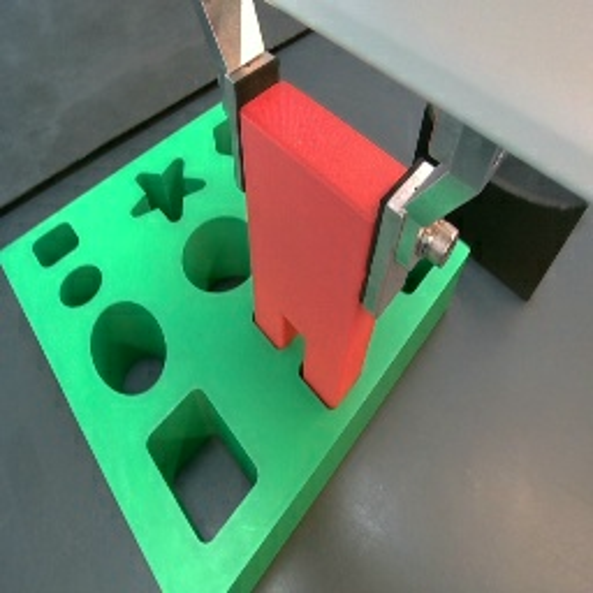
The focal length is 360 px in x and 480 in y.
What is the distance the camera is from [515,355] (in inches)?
10.23

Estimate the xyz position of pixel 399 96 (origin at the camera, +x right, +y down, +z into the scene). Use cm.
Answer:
(12.8, -17.7, 41.8)

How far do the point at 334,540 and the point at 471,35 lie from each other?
0.658 feet

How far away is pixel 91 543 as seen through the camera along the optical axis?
0.21 meters

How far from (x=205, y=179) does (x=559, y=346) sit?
281 millimetres

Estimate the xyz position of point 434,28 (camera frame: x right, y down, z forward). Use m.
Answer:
(0.026, -0.037, 0.065)

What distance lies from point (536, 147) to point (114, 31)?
0.41 m

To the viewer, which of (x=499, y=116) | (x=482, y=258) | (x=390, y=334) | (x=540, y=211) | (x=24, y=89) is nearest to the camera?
(x=499, y=116)

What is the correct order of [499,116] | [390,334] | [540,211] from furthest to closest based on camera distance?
1. [540,211]
2. [390,334]
3. [499,116]

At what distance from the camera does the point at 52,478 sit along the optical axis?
0.747ft

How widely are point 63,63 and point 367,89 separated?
1.044ft

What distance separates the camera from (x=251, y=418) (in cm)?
19.1

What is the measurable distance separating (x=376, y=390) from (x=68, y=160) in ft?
1.10

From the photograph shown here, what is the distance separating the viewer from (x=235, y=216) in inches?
10.31

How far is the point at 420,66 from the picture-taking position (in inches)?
2.73

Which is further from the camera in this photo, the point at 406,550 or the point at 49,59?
the point at 49,59

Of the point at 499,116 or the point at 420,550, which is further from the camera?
the point at 420,550

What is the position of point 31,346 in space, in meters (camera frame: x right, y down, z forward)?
(-0.197, 0.027, 0.273)

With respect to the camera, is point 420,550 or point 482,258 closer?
point 420,550

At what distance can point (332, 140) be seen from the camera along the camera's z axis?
127 millimetres

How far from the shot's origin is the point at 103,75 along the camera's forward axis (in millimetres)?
358

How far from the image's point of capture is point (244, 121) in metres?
0.14

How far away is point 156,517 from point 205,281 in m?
0.15
